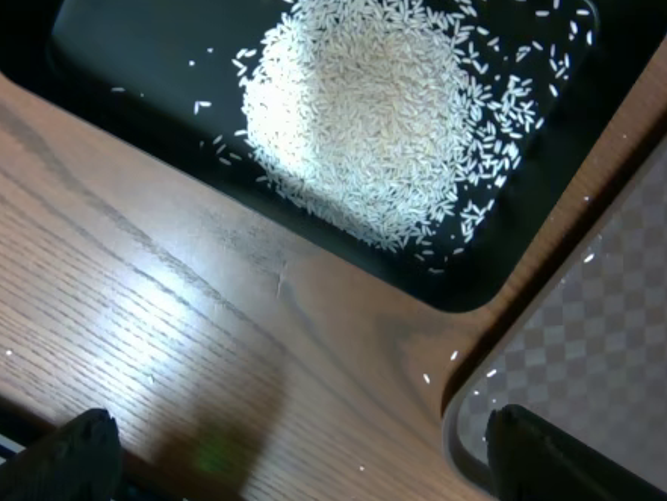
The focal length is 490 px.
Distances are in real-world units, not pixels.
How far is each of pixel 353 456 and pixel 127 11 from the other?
28.8cm

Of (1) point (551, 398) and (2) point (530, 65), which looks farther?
(1) point (551, 398)

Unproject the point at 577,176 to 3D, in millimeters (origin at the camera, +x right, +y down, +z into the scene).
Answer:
(138, -42, 289)

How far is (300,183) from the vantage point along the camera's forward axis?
0.879 ft

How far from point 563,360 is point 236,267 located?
0.208 metres

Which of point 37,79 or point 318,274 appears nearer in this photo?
point 37,79

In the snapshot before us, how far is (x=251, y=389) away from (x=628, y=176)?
253 mm

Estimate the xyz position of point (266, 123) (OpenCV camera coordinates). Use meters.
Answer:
(-0.036, -0.067, 0.260)

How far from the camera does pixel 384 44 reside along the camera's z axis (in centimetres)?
25.8

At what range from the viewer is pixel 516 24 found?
26.4 cm

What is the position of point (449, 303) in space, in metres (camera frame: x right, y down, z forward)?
(0.061, 0.028, 0.263)

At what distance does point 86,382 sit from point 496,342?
0.250 metres

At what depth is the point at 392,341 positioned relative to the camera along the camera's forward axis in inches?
11.80

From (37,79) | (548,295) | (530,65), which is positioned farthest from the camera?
(548,295)

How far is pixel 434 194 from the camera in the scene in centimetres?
27.9

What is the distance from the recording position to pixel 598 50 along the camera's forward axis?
270 millimetres

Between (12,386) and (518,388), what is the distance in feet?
1.015

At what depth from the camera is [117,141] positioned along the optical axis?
0.845ft

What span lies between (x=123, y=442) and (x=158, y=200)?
15.5cm

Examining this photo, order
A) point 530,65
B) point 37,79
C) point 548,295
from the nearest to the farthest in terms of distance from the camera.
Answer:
point 37,79 < point 530,65 < point 548,295

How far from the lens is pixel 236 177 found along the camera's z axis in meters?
0.264

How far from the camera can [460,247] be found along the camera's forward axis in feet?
0.945
